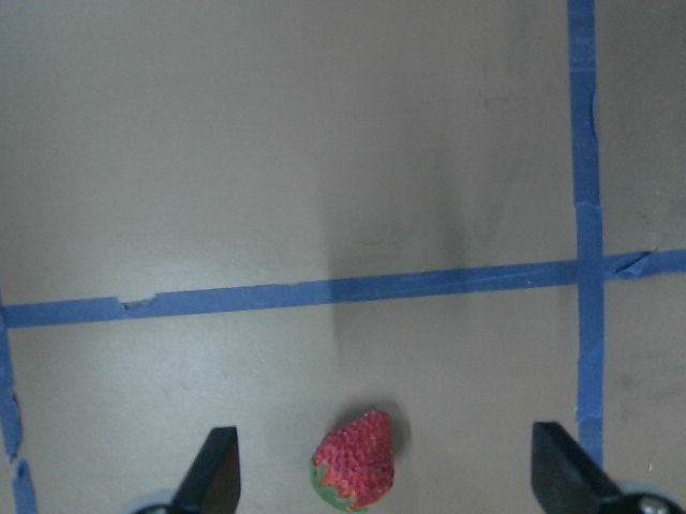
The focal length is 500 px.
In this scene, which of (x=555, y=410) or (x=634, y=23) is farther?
(x=555, y=410)

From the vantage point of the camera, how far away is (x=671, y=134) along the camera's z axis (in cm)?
18.8

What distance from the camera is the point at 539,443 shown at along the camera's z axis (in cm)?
14.0

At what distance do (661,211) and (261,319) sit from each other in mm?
164

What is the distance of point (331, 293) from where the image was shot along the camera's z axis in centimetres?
20.1

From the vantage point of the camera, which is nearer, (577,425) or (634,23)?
(634,23)

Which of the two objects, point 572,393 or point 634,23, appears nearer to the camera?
point 634,23

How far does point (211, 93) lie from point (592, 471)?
0.17m

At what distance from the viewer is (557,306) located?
19.9cm

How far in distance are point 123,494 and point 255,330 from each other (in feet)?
0.31

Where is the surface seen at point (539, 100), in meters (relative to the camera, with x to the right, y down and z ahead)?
(0.074, -0.060, 0.188)

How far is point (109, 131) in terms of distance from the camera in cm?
19.4

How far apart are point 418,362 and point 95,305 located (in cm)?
13.5

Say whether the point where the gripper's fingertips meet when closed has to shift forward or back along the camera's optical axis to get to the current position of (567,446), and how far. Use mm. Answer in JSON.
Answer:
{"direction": "back", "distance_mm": 31}

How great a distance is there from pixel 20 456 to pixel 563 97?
269mm

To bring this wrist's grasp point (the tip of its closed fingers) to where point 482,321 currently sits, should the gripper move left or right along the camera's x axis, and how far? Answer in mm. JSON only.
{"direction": "right", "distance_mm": 44}

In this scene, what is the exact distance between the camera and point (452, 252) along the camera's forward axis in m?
0.20

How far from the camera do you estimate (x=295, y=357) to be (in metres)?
0.21

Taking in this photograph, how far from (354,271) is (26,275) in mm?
135

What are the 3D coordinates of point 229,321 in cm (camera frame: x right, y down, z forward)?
(-4.7, 2.6, 20.4)

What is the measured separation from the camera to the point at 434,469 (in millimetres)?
211

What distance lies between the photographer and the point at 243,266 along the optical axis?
201 mm

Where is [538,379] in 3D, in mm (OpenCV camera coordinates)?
(80, 50, 204)

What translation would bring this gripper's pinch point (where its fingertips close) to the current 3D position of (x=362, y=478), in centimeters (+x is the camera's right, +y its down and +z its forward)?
(-0.5, 2.2, 2.1)

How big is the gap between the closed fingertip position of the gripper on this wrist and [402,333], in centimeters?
5.2
